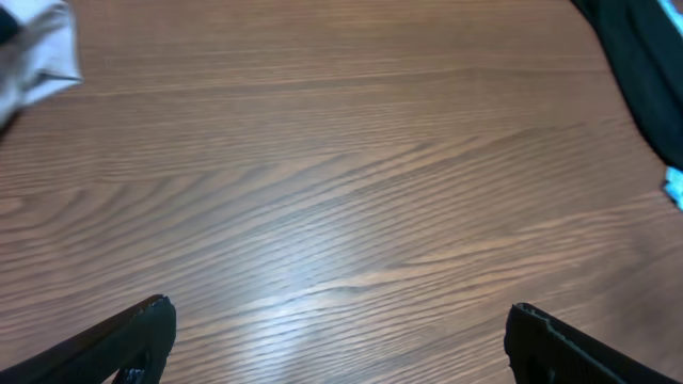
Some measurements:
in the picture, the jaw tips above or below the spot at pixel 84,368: above
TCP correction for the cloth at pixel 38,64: left: 0.251 meters, up: 0.043 meters
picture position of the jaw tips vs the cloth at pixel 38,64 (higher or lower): lower
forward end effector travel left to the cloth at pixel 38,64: 0.231 meters
